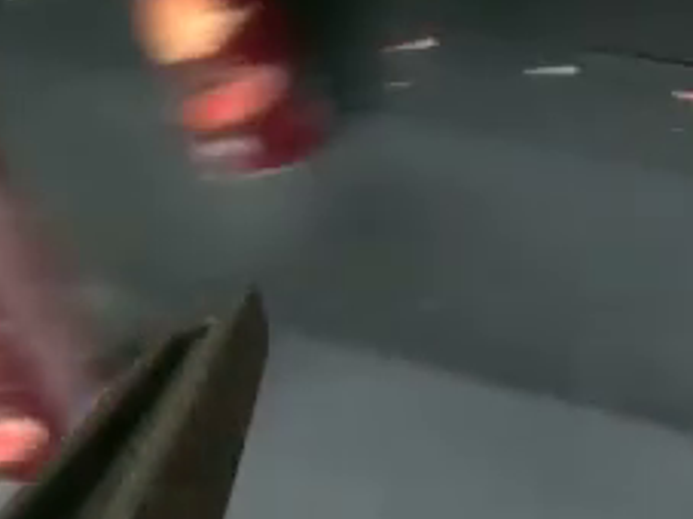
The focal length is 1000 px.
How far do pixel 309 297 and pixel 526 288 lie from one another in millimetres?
97

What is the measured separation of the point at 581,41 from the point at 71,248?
10.38 inches

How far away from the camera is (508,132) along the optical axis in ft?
1.669

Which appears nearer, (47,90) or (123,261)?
(123,261)

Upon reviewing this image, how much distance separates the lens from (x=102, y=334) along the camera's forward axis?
0.471 metres

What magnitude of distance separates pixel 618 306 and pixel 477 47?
0.174m

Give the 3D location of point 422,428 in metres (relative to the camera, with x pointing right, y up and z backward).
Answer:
(0.030, -0.068, -0.399)

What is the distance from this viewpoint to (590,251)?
1.458 ft

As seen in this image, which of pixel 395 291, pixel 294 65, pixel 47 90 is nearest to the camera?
pixel 395 291

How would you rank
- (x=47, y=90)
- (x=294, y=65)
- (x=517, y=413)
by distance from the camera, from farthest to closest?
(x=47, y=90) → (x=294, y=65) → (x=517, y=413)

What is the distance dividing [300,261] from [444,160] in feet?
0.291

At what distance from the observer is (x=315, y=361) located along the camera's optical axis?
435mm

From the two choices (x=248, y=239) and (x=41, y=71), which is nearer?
(x=248, y=239)

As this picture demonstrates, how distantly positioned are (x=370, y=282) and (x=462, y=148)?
9.5 cm

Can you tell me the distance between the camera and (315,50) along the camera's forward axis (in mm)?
548

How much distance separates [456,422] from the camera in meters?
0.397

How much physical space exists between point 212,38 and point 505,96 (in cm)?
14.5

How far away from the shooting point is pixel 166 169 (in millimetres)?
540

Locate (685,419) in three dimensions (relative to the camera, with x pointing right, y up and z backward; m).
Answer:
(0.132, -0.062, -0.373)

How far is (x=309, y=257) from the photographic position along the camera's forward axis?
478mm

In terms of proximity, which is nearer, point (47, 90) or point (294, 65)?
point (294, 65)

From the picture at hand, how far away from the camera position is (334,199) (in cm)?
50.1

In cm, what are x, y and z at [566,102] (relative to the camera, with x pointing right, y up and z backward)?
(11.3, 8.2, -51.4)
